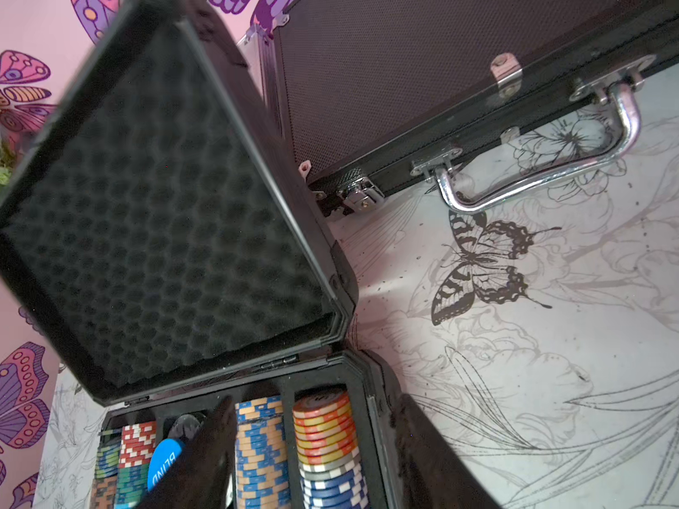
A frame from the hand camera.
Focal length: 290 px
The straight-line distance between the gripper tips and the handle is 22 centimetres.
